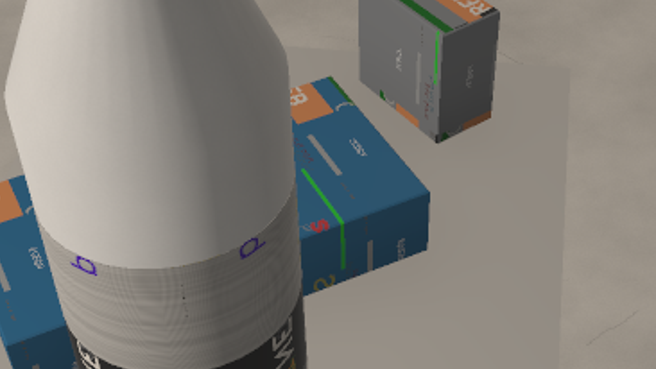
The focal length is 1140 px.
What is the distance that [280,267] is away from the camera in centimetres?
33.1

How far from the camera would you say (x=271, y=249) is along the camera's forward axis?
0.322 m

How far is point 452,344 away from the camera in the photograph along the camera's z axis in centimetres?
47.5

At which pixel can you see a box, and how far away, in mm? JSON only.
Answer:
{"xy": [427, 47], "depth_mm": 543}

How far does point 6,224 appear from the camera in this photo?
48.4 centimetres

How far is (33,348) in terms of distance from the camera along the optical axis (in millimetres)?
441

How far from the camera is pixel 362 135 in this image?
1.711 feet

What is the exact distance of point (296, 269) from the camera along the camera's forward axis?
1.137 feet
